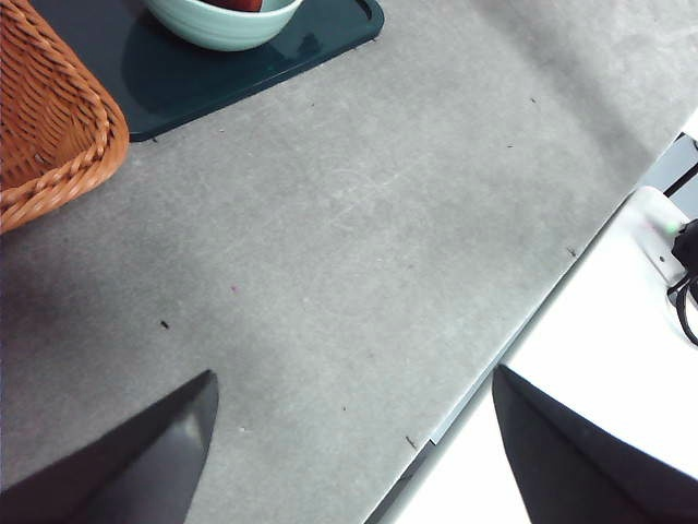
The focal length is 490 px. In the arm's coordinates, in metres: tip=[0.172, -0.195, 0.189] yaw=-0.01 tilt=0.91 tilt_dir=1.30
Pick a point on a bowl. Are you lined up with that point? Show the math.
Bowl: pixel (224, 20)
Where the gripper would land, going straight down: (260, 466)
Error right in the image: about -0.056 m
Error up in the image: about 0.246 m
Image right, in the arm's axes = (cos(yaw), sin(yaw)) = (cos(-0.01), sin(-0.01)) = (1.000, -0.010)
Image up, in the arm's axes = (-sin(yaw), cos(yaw)) = (0.010, 1.000)
Move = error right * image right + error up * image up = -0.056 * (1.000, -0.010) + 0.246 * (0.010, 1.000) = (-0.054, 0.247) m
Target = tip + move = (0.172, -0.195) + (-0.054, 0.247) = (0.118, 0.052) m
Length of the move = sqrt((-0.054)^2 + 0.247^2) = 0.253 m
Lined up (within 0.02 m)? 0.253 >= 0.02, so no
